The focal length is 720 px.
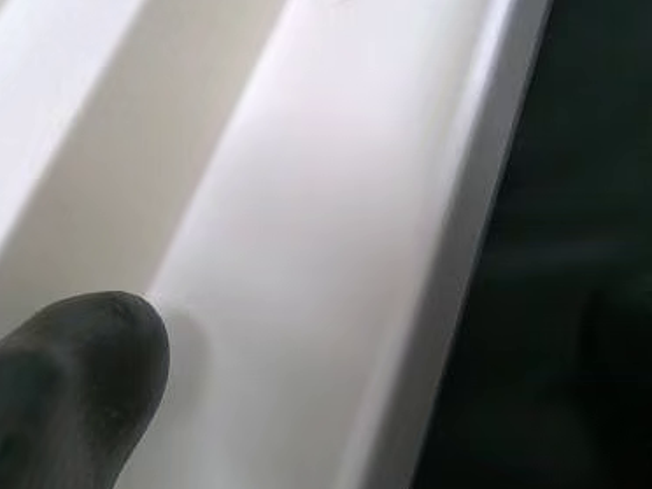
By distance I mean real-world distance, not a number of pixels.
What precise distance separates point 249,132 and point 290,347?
2.03 inches

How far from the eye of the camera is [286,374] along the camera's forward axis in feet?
0.360

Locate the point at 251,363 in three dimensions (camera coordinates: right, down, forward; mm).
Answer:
(-12, 19, 114)

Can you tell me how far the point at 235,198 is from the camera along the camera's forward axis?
0.137m

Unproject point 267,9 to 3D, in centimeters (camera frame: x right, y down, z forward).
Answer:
(-1.3, -5.1, 15.6)

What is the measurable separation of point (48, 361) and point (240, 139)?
0.267 feet

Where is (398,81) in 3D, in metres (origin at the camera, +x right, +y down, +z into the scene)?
(0.013, -0.030, 0.133)

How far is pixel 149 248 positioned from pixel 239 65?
46 mm

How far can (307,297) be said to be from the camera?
0.118 metres

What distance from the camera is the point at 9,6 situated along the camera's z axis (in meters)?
0.171

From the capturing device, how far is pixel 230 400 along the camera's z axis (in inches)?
4.34

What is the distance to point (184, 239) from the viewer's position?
0.135m

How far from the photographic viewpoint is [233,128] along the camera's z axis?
14.7cm

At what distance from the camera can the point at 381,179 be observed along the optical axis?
0.393 feet

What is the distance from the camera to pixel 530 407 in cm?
9.7
